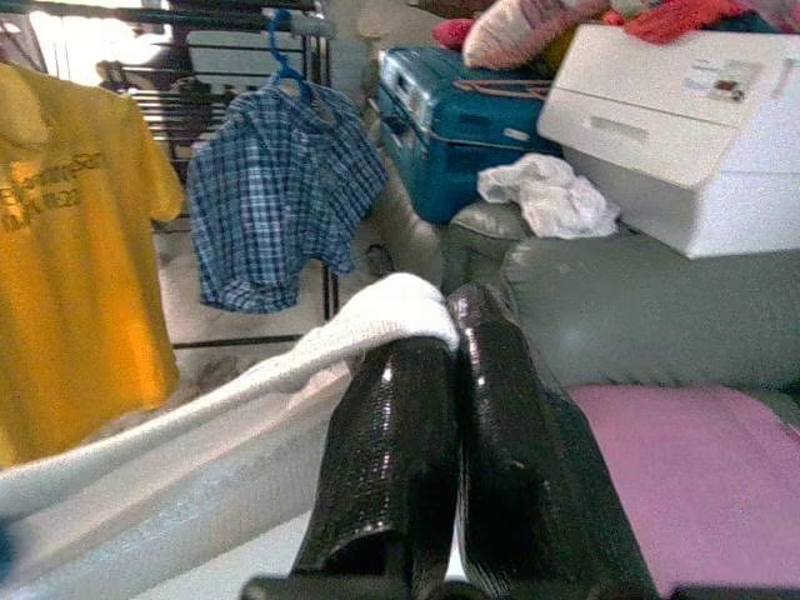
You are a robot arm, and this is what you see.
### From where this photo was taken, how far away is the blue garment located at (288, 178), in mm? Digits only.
761

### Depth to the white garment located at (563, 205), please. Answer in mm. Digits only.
776

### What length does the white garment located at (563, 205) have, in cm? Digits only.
19.9

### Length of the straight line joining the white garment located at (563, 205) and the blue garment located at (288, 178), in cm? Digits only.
42.2

